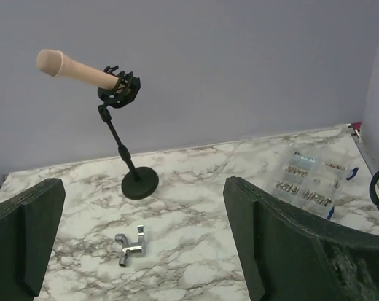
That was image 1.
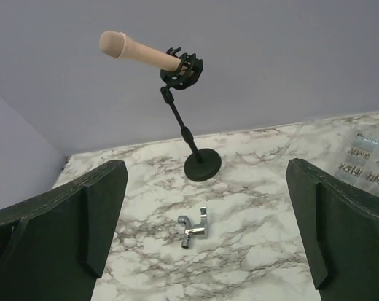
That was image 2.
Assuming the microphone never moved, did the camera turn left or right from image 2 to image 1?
right
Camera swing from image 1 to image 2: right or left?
left
